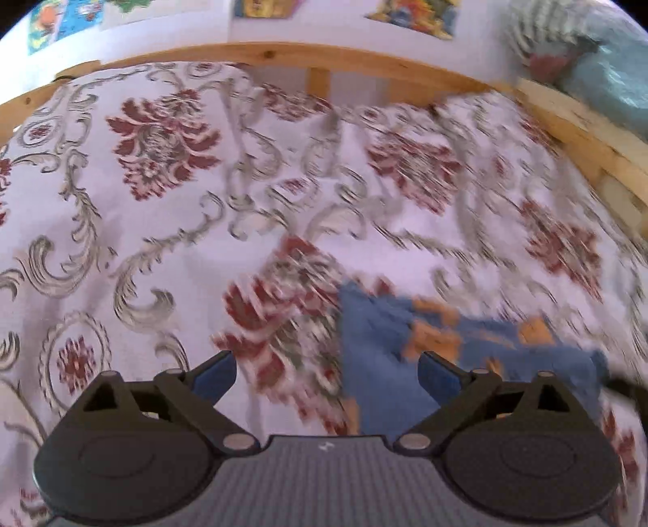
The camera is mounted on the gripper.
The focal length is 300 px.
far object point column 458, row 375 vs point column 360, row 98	point column 360, row 98
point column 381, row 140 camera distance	43.9 cm
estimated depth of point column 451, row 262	30.7 cm
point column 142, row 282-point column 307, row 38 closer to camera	point column 142, row 282
